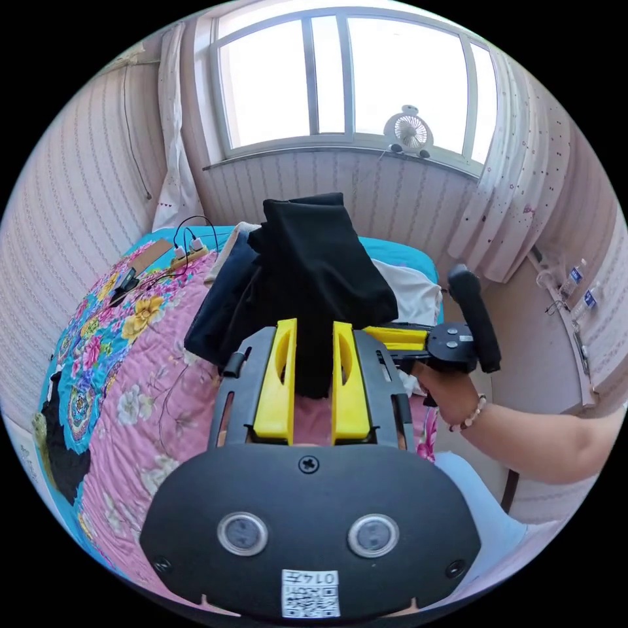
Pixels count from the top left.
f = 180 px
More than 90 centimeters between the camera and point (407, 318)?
no
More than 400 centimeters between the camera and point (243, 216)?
no
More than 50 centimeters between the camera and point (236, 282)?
no
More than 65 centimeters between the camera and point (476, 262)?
yes
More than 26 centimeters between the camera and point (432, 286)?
yes
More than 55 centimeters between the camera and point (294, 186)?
yes
